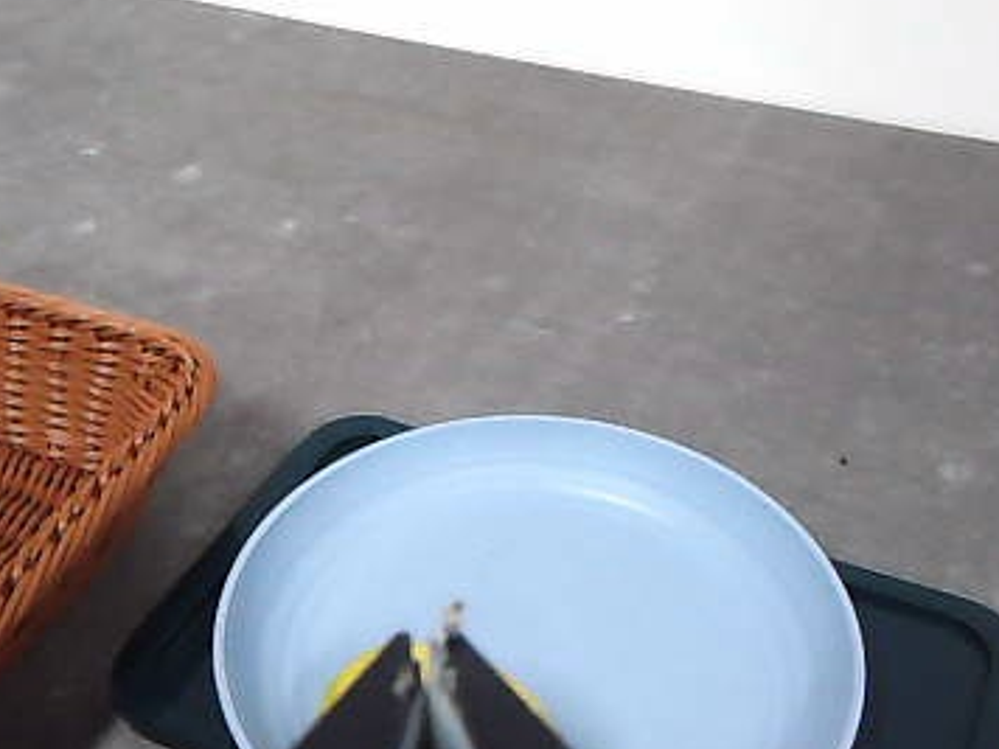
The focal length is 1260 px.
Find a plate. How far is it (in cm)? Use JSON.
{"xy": [680, 629], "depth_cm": 41.7}
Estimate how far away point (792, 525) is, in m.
0.420
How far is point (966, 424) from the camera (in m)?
0.508
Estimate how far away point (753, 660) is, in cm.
40.4
